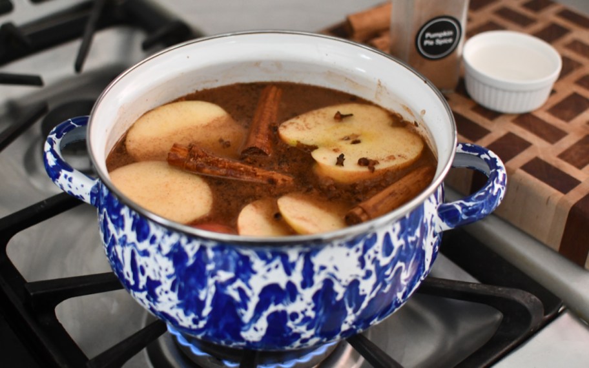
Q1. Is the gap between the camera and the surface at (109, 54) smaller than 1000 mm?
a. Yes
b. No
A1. a

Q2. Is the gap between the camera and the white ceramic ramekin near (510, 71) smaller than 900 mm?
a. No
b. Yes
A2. b

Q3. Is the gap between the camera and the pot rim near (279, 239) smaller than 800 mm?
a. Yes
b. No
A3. a

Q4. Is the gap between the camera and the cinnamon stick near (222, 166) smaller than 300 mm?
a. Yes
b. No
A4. b

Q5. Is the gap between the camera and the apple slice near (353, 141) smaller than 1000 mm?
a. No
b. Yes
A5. b

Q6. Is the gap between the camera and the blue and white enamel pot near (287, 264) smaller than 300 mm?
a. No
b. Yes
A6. a

